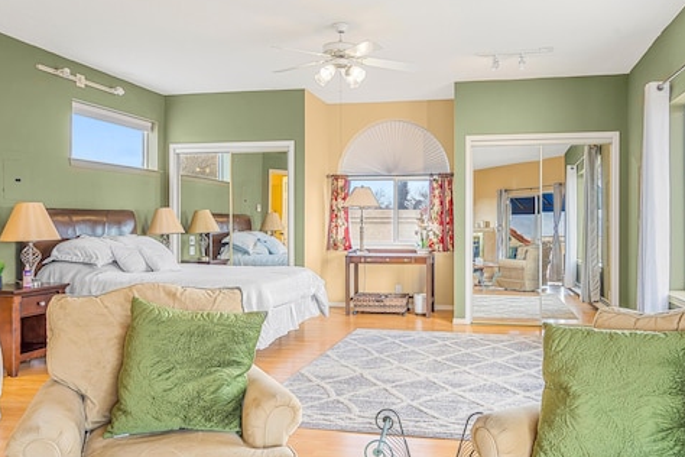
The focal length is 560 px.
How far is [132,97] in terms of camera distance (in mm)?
6624

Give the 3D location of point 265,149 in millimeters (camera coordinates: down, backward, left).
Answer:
(-973, -6973, 944)

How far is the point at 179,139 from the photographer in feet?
23.8

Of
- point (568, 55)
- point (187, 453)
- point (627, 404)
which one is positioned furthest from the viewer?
point (568, 55)

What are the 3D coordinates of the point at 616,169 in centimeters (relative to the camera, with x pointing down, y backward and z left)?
(-64, -589, -297)

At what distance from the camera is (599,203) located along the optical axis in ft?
20.7

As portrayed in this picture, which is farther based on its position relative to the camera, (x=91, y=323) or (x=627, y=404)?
(x=91, y=323)

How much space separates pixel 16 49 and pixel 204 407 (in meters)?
4.37

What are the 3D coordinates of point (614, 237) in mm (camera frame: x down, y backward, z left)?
(103, -5924, -2969)

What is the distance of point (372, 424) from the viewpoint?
3.30 metres

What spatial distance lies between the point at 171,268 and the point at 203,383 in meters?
3.82

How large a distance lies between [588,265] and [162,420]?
570 centimetres

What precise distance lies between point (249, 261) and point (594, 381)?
5.65m

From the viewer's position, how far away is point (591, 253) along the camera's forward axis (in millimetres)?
6454

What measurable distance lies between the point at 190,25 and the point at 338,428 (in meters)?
3.33

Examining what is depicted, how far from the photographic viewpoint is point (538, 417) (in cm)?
179

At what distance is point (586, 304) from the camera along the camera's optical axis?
6.65m

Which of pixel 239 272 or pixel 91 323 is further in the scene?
pixel 239 272

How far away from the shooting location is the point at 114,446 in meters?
1.96

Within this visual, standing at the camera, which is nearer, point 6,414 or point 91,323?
point 91,323

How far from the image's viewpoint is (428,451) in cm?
292

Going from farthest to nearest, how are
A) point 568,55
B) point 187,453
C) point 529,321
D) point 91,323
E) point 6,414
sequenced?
point 529,321 → point 568,55 → point 6,414 → point 91,323 → point 187,453

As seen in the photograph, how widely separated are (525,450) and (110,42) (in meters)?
4.90
